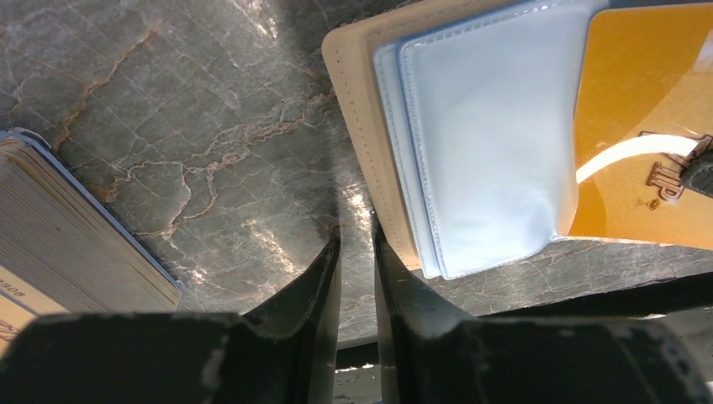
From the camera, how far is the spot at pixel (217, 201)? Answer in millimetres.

Somewhere near 130mm.

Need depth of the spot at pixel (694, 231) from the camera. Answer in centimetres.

It's 11.8cm away.

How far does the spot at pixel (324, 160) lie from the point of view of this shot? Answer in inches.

Estimated at 4.7in.

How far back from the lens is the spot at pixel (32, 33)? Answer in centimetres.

About 9.0cm from the camera.

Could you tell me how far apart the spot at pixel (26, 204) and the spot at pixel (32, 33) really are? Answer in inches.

Roughly 1.8in.

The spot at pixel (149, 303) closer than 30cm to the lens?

yes

